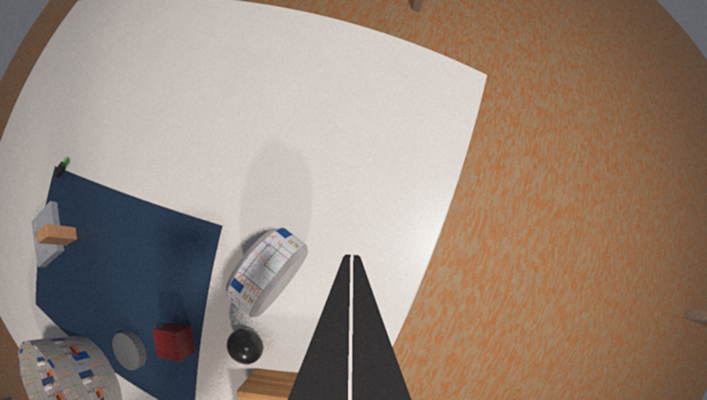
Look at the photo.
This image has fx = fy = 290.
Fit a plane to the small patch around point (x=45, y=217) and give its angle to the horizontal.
approximately 0°
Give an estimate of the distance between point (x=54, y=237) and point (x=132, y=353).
approximately 20 cm
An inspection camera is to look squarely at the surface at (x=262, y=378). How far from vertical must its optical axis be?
approximately 90°
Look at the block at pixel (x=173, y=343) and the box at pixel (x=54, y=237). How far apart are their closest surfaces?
approximately 22 cm
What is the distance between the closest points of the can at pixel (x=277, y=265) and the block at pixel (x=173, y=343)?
approximately 9 cm
